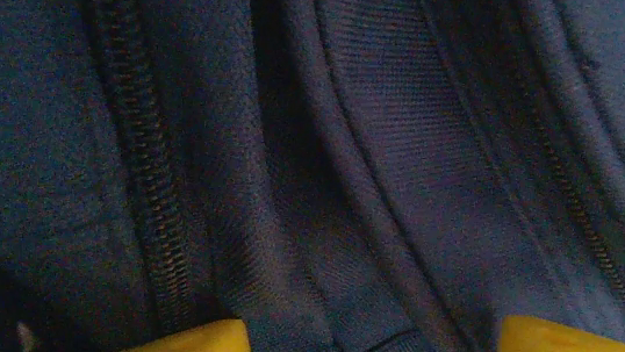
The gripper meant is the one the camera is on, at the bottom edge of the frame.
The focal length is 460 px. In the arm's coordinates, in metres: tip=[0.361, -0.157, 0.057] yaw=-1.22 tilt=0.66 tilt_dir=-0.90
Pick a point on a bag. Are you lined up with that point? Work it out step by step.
Bag: pixel (375, 124)
Spot straight below the gripper: (352, 325)
Error right in the image ~ 0.001 m
Error up in the image ~ 0.044 m
Image right, in the arm's axes = (cos(yaw), sin(yaw)) = (cos(-1.22), sin(-1.22)) = (0.344, -0.939)
Image up, in the arm's axes = (-sin(yaw), cos(yaw)) = (0.939, 0.344)
Move = error right * image right + error up * image up = 0.001 * (0.344, -0.939) + 0.044 * (0.939, 0.344) = (0.042, 0.014) m
Goal = tip + move = (0.361, -0.157) + (0.042, 0.014) = (0.403, -0.143) m
Distance to move = sqrt(0.042**2 + 0.014**2) = 0.044 m
Lined up (within 0.02 m)? 0.044 >= 0.02, so no
